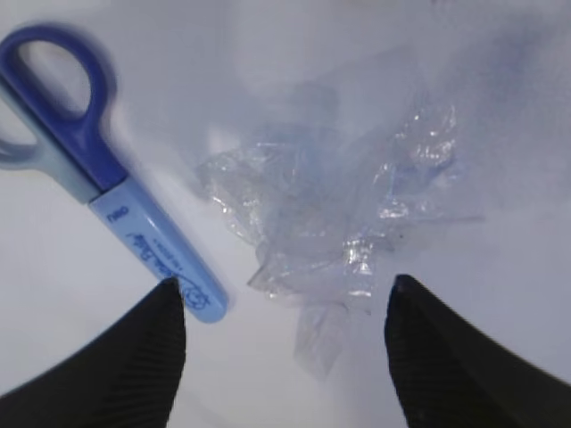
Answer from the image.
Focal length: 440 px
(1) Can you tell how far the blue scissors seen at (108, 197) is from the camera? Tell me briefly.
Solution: The distance between the lens and the blue scissors seen at (108, 197) is 0.15 meters.
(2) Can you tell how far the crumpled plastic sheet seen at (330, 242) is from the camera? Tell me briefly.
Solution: The distance between the lens and the crumpled plastic sheet seen at (330, 242) is 0.17 meters.
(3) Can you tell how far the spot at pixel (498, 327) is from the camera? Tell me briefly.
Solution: The distance between the lens and the spot at pixel (498, 327) is 0.19 meters.
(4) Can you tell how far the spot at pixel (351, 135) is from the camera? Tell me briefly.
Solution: The distance between the lens and the spot at pixel (351, 135) is 0.15 meters.
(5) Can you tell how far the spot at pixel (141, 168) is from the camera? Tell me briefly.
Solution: The distance between the lens and the spot at pixel (141, 168) is 0.16 meters.
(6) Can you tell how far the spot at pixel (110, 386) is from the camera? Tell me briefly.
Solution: The distance between the lens and the spot at pixel (110, 386) is 0.07 meters.
